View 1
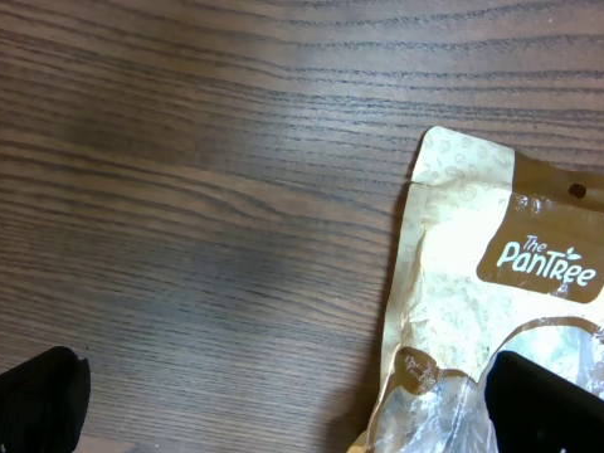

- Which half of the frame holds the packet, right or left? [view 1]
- right
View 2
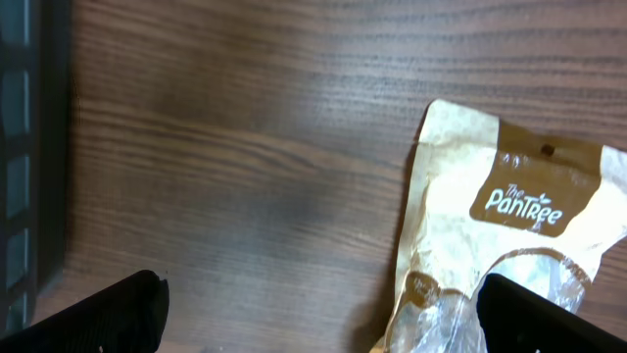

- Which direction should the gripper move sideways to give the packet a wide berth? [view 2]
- left
